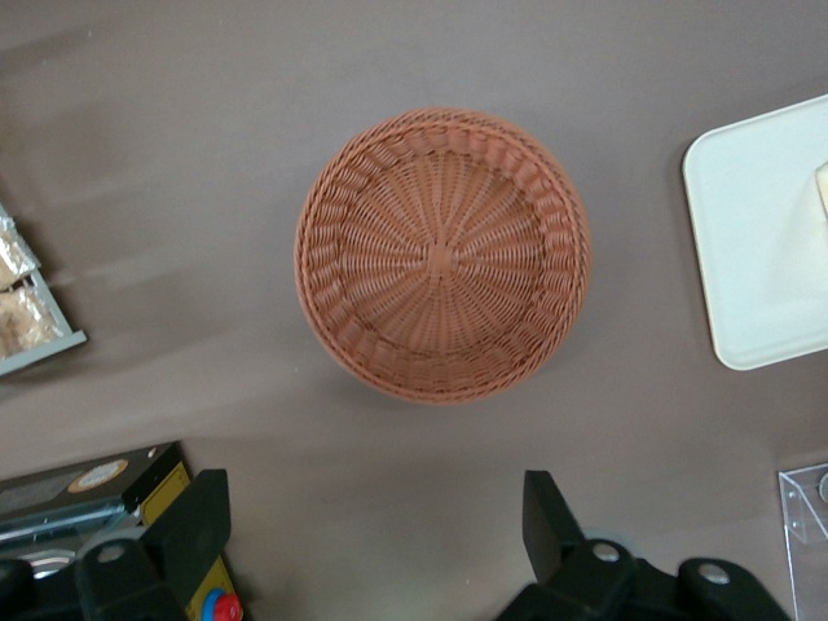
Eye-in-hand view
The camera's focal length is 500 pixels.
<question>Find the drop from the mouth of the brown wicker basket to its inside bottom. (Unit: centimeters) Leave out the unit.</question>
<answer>4.7</answer>
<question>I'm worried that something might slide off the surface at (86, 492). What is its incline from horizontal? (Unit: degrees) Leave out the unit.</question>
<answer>90</answer>
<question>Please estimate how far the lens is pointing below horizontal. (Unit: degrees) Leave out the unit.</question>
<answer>77</answer>
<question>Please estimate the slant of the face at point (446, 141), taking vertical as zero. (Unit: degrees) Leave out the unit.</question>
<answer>27</answer>
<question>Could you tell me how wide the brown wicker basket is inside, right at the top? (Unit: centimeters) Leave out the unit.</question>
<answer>27.3</answer>
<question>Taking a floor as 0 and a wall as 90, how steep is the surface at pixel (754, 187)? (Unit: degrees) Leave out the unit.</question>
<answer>0</answer>
